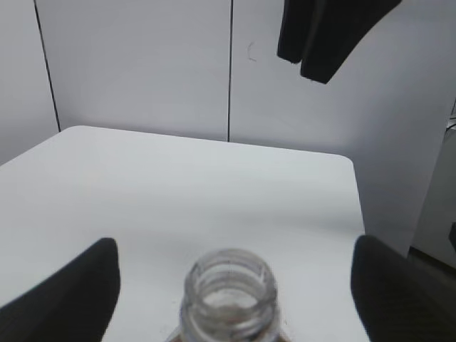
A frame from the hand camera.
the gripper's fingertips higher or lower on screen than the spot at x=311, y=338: higher
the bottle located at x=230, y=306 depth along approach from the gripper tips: 152 millimetres
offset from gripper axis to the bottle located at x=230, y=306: 1 millimetre to the left, 164 millimetres down
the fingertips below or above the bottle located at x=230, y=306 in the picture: above
